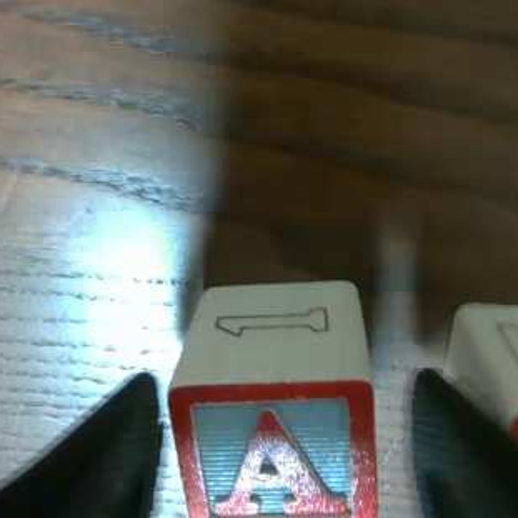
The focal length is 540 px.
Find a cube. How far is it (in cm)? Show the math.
Position in the image: (270, 392)
Endpoints: (170, 405), (372, 398)
Span in the image = √((372 − 170)² + (405 − 398)²) = 202 px
True span ≈ 2.9 cm
Distance = focal length × true span / span in the image = 540 × 2.9 / 202 = 7.8 cm
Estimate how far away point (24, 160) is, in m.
0.098
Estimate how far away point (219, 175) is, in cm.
9.7
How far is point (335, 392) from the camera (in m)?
0.075
